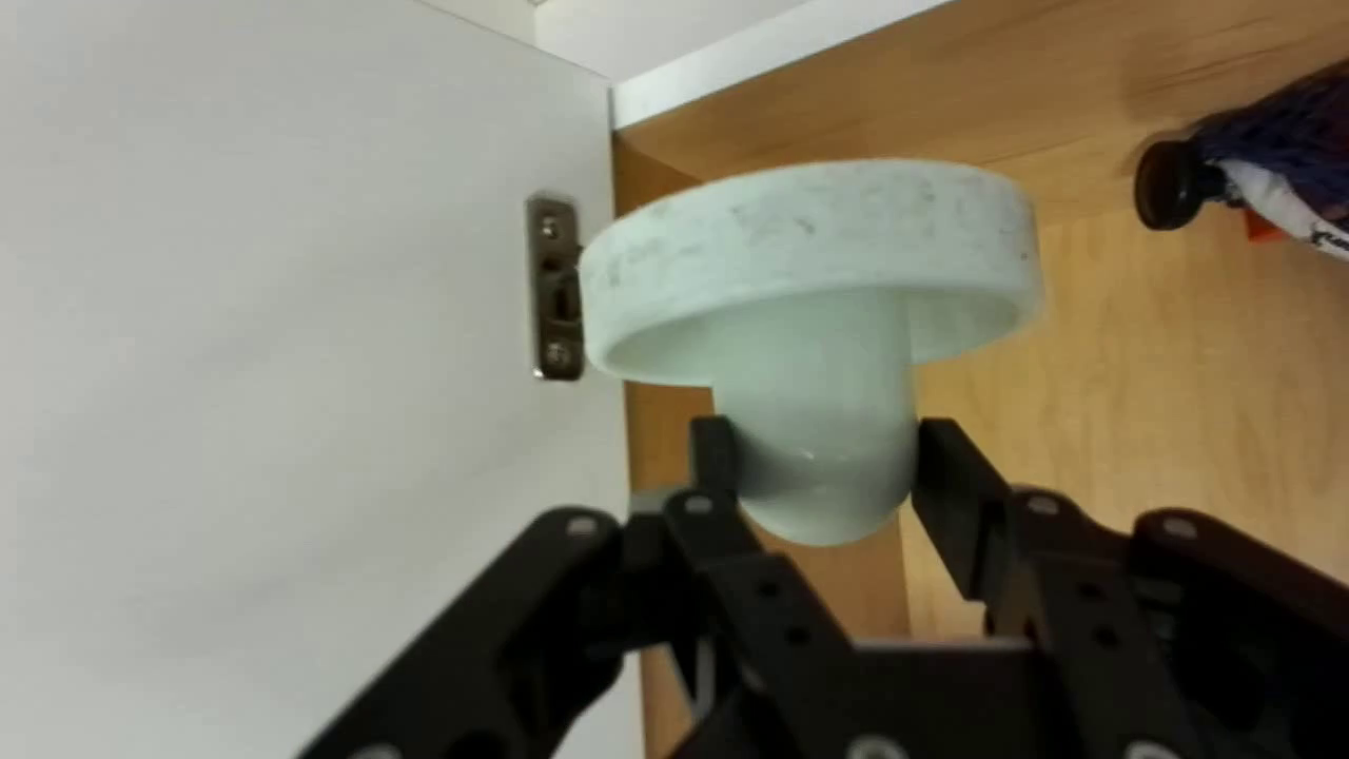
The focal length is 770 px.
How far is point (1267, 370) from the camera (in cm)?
40.3
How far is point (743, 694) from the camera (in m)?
0.086
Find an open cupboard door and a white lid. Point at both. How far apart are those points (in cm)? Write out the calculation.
Open cupboard door: pixel (317, 370), depth ≈ 21.0 cm
White lid: pixel (812, 226), depth ≈ 13.1 cm
Difference across the image ≈ 12.3 cm
Depth difference = 21.0 - 13.1 = 7.9 cm
Straight-line distance = sqrt(difference across the image^2 + depth difference^2) = sqrt(12.3^2 + 7.9^2) = 14.6 cm
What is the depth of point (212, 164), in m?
0.200
